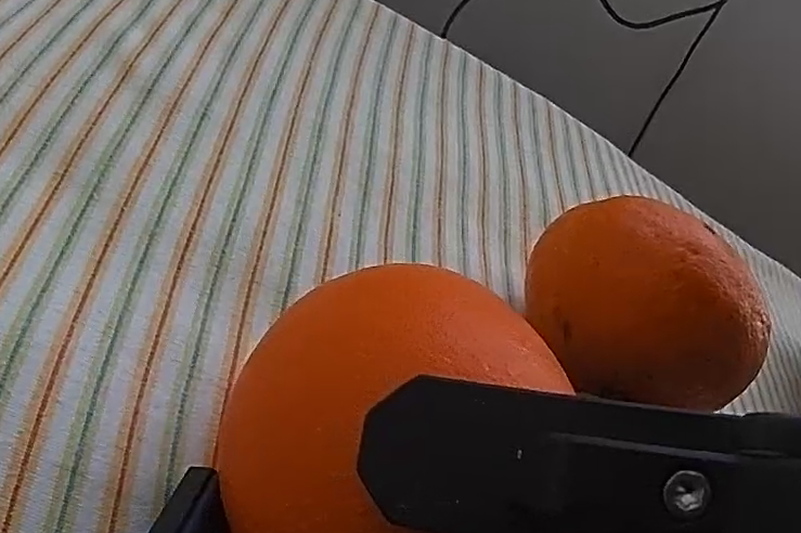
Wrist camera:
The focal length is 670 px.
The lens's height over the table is 12 cm.
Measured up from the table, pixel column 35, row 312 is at 0 cm.
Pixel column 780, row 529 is 9 cm above the table.
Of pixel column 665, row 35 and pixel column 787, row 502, pixel column 665, row 35 is lower.
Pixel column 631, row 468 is 8 cm above the table.
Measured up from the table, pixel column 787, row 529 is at 9 cm.
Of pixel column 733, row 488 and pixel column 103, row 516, pixel column 103, row 516 is lower.
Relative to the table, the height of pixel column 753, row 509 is 9 cm.
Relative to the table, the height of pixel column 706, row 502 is 8 cm.
